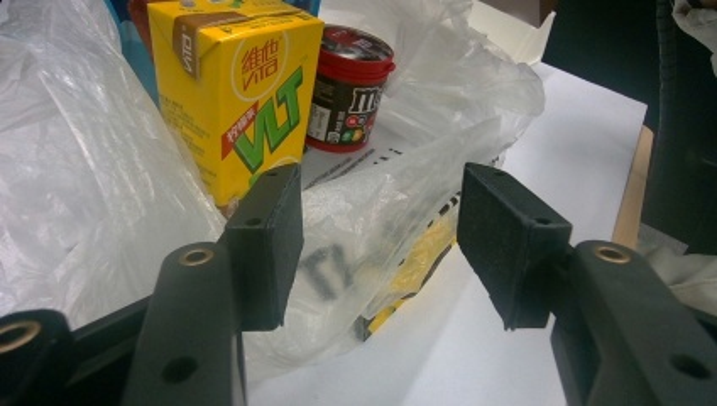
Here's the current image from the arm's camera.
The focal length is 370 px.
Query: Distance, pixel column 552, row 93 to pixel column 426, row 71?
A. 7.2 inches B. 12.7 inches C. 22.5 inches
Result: B. 12.7 inches
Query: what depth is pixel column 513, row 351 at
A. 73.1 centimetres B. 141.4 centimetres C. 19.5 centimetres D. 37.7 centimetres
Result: C. 19.5 centimetres
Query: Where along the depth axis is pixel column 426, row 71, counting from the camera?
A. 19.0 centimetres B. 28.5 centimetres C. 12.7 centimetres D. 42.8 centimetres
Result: B. 28.5 centimetres
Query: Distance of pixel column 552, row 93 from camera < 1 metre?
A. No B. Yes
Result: B. Yes
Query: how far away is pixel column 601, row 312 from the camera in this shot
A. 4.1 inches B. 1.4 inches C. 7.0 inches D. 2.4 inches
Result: D. 2.4 inches
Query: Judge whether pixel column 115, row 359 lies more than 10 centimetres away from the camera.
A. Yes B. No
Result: B. No
